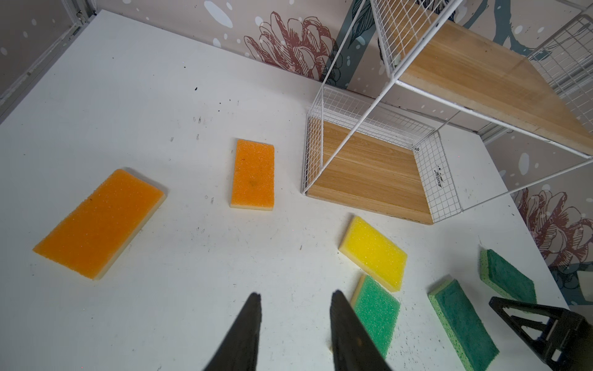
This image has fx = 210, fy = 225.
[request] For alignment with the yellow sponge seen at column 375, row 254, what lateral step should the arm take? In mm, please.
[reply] 143 mm to the right, more or less.
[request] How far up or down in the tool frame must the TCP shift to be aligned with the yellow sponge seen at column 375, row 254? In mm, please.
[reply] For the arm to point straight at the yellow sponge seen at column 375, row 254, its up/down shift in the gripper's own frame is 180 mm down.
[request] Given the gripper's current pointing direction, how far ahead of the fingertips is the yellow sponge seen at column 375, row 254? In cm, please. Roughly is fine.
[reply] Around 21 cm to go.
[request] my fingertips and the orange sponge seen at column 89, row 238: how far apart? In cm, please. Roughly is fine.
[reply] roughly 28 cm
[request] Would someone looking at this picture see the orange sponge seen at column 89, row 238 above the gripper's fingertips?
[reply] Yes.
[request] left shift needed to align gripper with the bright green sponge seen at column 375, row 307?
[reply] No.
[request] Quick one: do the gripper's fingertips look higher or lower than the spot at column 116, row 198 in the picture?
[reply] In the picture, the gripper's fingertips appear lower than the spot at column 116, row 198.
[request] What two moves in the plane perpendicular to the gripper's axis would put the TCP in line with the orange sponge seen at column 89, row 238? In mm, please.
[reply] Aligning the claw with the orange sponge seen at column 89, row 238 in the gripper's own frame takes 238 mm to the left and 78 mm down.
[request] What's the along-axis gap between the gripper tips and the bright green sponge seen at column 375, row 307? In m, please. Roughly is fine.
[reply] 0.14 m ahead.
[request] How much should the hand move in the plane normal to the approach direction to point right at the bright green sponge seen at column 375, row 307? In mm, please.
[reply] You'd move 126 mm to the right and 217 mm down.
